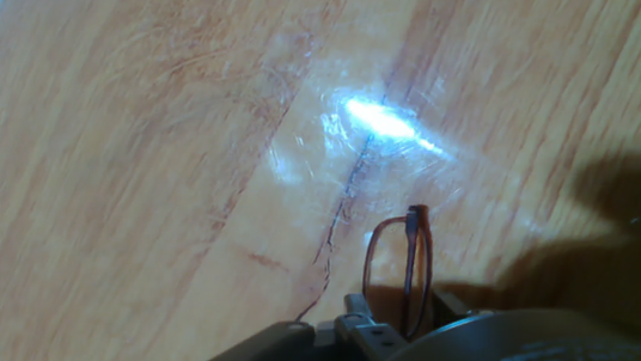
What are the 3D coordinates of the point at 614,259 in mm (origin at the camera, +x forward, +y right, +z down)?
(210, 112, 30)

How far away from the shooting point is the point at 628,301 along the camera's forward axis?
0.209m

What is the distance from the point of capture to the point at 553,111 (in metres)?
0.214

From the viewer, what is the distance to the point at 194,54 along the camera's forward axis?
25.1 cm

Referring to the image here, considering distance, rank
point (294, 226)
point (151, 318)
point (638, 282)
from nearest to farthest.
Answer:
point (638, 282) < point (294, 226) < point (151, 318)

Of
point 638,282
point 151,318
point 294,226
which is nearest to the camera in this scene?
point 638,282

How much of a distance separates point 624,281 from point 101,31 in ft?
0.837

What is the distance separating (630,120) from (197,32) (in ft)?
0.605

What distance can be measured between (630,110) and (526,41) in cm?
4.6

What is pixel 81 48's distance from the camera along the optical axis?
26.7 centimetres

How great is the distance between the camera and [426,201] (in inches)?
8.94

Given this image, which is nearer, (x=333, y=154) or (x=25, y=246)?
(x=333, y=154)

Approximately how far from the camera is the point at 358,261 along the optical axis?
0.235 metres

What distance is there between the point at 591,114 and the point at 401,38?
0.079 m

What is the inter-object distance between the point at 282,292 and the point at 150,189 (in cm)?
8.2

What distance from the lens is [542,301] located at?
8.55 inches

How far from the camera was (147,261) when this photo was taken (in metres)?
0.262

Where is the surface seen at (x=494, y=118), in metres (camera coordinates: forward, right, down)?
(0.219, 0.070, -0.025)

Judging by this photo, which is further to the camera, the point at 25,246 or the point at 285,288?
the point at 25,246

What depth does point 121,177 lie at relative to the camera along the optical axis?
0.865 ft

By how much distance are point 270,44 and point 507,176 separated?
11.6 centimetres

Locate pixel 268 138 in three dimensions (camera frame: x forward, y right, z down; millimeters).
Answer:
(244, -24, -19)

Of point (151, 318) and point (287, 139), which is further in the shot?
point (151, 318)
